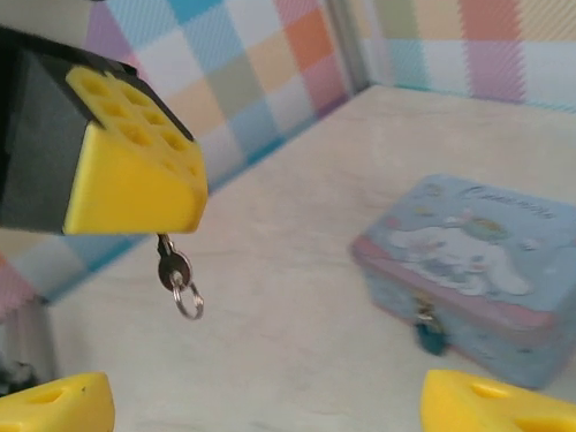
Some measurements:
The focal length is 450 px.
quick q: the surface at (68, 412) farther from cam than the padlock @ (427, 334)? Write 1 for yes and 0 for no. 0
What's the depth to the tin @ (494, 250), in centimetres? 36.3 centimetres
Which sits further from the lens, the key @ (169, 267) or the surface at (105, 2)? the surface at (105, 2)
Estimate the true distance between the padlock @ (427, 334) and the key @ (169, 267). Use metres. 0.293 metres
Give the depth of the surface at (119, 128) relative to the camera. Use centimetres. 13.6 centimetres
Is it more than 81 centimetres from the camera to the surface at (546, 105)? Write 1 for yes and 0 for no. 0
